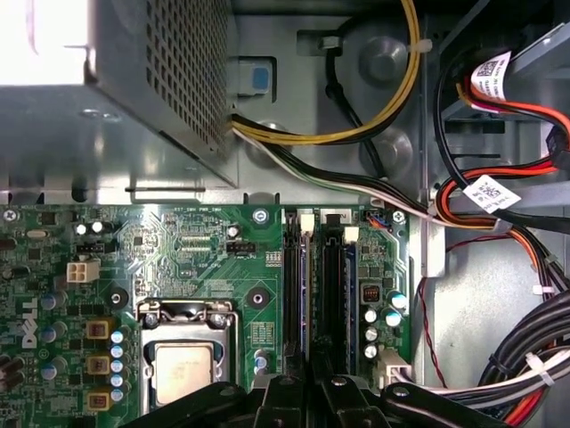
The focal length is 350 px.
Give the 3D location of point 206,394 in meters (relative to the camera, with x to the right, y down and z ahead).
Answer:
(-0.021, 0.048, 0.096)

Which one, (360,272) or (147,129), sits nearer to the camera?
(147,129)

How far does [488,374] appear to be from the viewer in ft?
0.475

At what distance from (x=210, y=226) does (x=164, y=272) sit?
34 millimetres

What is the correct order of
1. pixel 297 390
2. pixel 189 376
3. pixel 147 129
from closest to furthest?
pixel 147 129, pixel 297 390, pixel 189 376

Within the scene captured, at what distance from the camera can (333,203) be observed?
0.192m

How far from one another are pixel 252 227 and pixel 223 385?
0.096 metres

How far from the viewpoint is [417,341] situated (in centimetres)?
19.3

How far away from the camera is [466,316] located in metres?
0.201

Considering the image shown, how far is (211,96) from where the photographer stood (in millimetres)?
126

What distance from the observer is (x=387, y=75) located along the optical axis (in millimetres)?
199

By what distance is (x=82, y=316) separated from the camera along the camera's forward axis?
18.5cm

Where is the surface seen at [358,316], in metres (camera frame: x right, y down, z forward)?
(0.037, 0.049, 0.177)

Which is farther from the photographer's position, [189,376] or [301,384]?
[189,376]

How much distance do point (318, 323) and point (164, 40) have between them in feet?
0.467

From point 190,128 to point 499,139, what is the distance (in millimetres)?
174

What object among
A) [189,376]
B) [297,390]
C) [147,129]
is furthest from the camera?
[189,376]

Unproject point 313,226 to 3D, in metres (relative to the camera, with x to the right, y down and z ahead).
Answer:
(0.014, 0.004, 0.169)

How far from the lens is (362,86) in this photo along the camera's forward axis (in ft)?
0.652

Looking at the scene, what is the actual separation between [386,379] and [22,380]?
0.614 feet

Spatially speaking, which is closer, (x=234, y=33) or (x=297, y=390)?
(x=297, y=390)

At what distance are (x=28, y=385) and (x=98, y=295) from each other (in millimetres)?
60

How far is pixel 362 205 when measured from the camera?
0.615 feet
